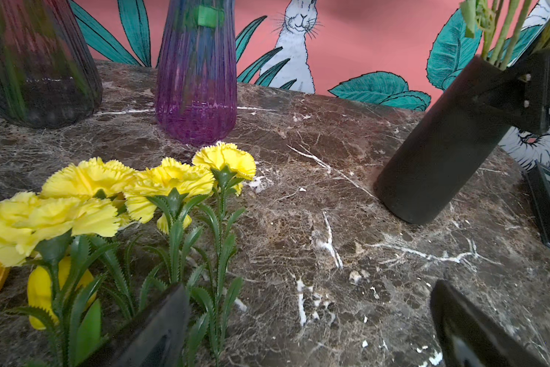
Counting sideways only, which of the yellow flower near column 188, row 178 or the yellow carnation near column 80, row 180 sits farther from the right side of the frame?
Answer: the yellow carnation
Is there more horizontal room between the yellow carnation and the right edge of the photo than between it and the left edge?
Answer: yes
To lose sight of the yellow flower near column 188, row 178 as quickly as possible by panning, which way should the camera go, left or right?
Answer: right
